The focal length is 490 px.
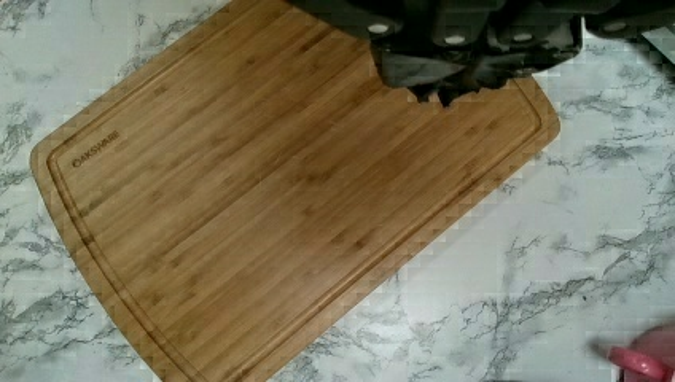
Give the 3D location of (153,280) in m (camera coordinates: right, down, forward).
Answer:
(-0.165, 0.082, 0.424)

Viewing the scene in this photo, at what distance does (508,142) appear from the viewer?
43.6 cm

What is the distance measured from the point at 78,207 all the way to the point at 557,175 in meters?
0.430

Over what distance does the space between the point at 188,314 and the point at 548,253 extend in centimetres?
31.4

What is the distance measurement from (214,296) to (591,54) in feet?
1.352

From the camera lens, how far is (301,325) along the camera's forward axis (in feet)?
1.361

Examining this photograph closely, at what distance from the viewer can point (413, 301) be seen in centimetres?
42.4

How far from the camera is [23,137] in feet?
1.502

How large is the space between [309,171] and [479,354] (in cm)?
21.3

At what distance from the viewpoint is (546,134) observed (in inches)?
17.20

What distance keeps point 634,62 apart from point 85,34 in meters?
0.526

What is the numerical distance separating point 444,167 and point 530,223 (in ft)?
0.298

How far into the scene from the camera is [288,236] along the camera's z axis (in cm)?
42.6

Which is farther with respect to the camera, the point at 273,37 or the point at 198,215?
the point at 273,37

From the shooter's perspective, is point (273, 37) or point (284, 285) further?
point (273, 37)

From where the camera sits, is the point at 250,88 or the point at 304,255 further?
the point at 250,88

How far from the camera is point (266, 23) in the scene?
468mm

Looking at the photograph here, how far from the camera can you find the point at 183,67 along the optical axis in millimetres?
462

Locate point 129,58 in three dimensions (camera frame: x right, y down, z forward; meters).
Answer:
(-0.205, -0.122, 0.470)

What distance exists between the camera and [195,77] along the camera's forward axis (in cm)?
46.0

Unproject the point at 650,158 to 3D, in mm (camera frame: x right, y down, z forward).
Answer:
(276, -25, 445)
